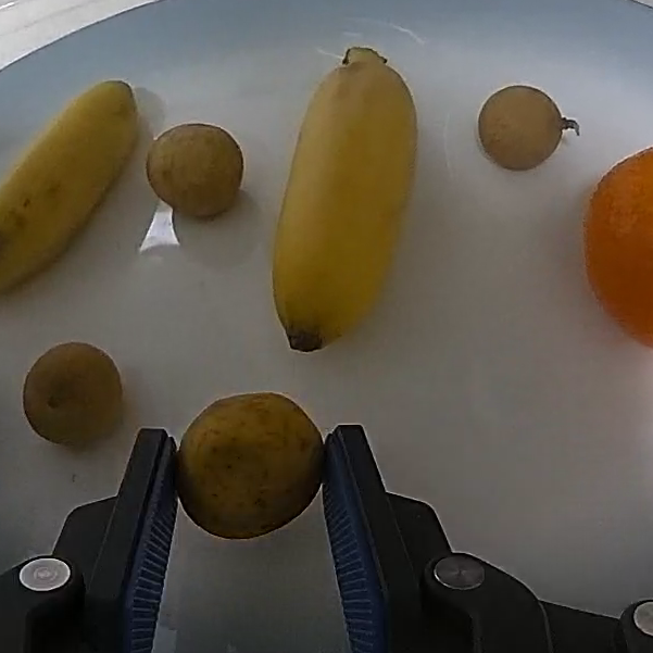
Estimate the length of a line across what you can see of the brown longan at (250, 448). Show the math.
Real span ~ 2.6 cm
Edge pixels: (250, 392), (250, 538)
Span in pixels = 538 - 392 = 146 px
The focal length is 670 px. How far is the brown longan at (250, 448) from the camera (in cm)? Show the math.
Distance from the camera = focal length * real span / span in pixels = 670 * 2.6 / 146 = 11.9 cm
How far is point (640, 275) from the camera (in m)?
0.121
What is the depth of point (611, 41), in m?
0.181
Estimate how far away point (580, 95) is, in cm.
18.4
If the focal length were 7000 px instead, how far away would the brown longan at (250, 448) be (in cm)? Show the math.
Distance from the camera = focal length * real span / span in pixels = 7000 * 2.6 / 146 = 124.7 cm
